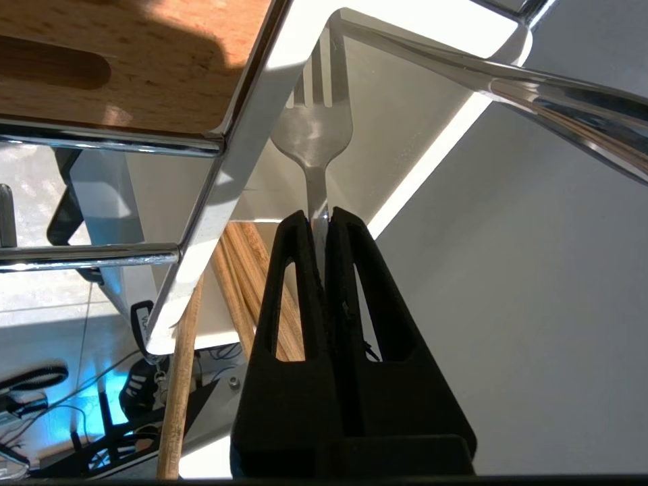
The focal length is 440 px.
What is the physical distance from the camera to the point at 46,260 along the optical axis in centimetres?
12.0

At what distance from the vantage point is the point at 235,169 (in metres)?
0.11

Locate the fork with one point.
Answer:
(314,138)

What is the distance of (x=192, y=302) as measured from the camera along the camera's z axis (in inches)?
6.67

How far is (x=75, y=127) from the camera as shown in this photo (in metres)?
0.09

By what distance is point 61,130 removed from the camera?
0.09 m

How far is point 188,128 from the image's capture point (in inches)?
4.12

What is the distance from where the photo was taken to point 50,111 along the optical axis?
8.7 centimetres

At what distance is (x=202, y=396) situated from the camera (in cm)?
40.0
